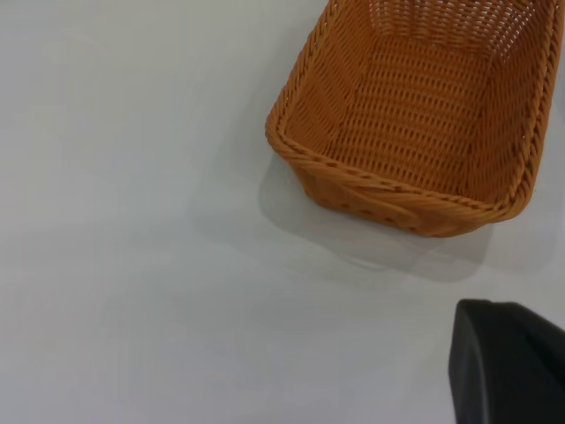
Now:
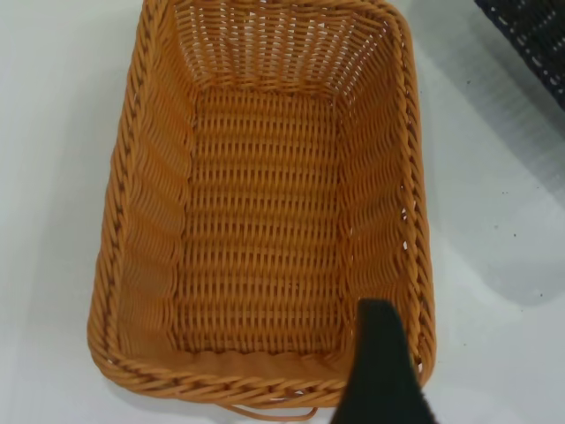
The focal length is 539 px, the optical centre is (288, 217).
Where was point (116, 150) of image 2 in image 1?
[313, 31]
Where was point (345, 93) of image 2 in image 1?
[501, 54]
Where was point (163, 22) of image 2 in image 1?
out of view
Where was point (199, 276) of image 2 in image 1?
[346, 151]
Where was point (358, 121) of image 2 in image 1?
[508, 71]
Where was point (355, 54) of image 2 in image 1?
[515, 19]
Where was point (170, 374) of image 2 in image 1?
[313, 153]
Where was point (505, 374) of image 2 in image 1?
out of view
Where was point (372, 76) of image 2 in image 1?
[527, 34]
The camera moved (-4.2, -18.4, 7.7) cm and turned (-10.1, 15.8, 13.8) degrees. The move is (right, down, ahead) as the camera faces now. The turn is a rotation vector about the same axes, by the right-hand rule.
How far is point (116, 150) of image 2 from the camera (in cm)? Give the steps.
Match in image 1: (313, 31)
Lens distortion: small
Corrected for the turn = (313, 31) rotated by (10.1, -15.8, -13.8) degrees = (95, -75)
Parallax in y = -75 − 150 = -225 px
Pixels from centre = -75 − 217 = -292 px
Depth = (focal length × move down − pixels from centre × move ahead) ÷ parallax = (539 × (-18.4) − (-292) × 7.7) ÷ (-225) = (-9917.6 − (-2248.4)) ÷ (-225) = -7669.2 ÷ (-225) = 34.1 cm
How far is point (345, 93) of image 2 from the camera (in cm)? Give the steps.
Match in image 1: (501, 54)
Lens distortion: small
Corrected for the turn = (501, 54) rotated by (10.1, -15.8, -13.8) degrees = (297, -74)
Parallax in y = -74 − 93 = -167 px
Pixels from centre = -74 − 217 = -291 px
Depth = (focal length × move down − pixels from centre × move ahead) ÷ parallax = (539 × (-18.4) − (-291) × 7.7) ÷ (-167) = (-9917.6 − (-2240.7)) ÷ (-167) = -7676.9 ÷ (-167) = 46.0 cm
